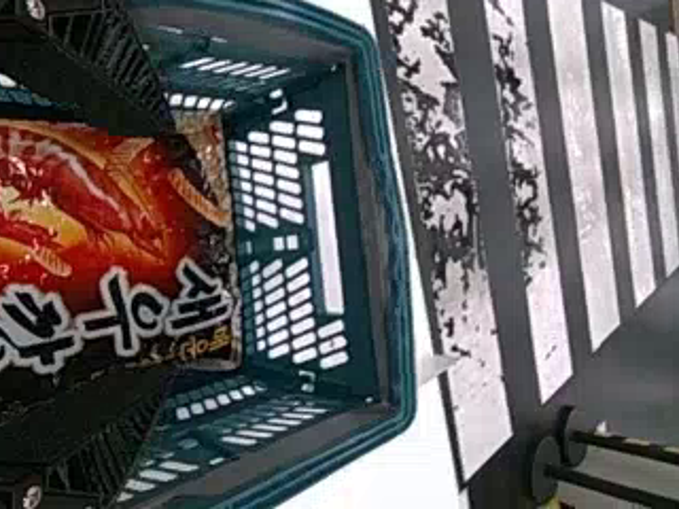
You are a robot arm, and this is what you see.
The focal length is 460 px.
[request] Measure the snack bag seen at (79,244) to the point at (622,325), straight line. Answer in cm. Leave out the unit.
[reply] 367.4
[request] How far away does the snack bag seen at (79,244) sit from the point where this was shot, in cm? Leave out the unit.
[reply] 23.1
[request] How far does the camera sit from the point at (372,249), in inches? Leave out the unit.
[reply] 9.1
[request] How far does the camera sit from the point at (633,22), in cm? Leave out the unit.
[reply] 369.4
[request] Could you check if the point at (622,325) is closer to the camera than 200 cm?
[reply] no
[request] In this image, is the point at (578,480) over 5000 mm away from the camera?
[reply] no
